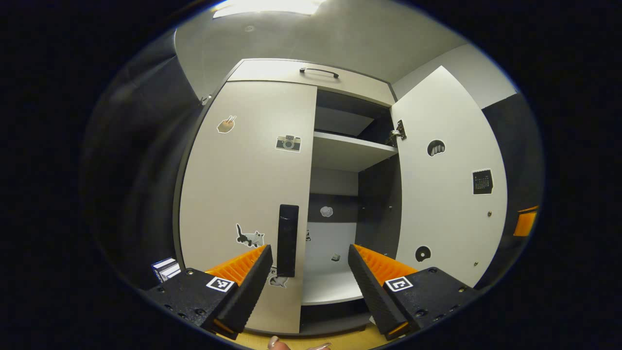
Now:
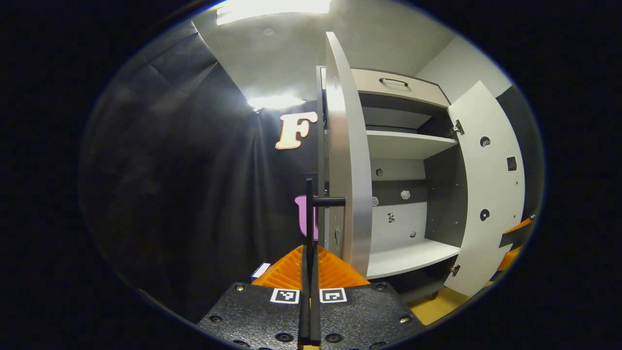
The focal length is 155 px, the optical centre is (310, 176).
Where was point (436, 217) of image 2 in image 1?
[365, 242]
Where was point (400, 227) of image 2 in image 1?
[319, 249]
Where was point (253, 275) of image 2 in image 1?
[154, 267]
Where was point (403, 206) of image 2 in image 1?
[324, 225]
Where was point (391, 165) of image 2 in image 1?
[313, 175]
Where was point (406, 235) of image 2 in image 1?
[326, 258]
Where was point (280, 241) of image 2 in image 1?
hidden
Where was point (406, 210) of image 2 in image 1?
[327, 230]
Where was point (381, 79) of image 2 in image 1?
[302, 69]
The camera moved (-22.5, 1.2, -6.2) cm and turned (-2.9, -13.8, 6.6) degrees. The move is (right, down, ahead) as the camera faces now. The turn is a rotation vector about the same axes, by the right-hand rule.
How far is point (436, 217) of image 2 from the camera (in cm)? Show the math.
In image 1: (365, 242)
Lens distortion: too large to triangulate
Depth ≈ 50.7 cm
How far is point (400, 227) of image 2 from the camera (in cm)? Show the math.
In image 1: (319, 249)
Lens distortion: too large to triangulate
Depth ≈ 61.2 cm
